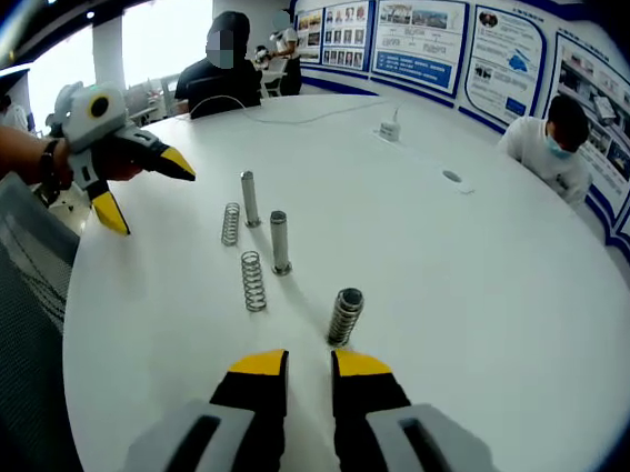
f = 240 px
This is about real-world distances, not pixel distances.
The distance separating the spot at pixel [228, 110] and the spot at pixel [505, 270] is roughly 30.2 inches.
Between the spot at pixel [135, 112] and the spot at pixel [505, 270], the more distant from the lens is the spot at pixel [135, 112].
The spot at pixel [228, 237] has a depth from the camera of 8.7 inches.
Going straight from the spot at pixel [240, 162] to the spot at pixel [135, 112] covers 166.4 inches.
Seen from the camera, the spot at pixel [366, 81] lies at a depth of 97.8 inches.
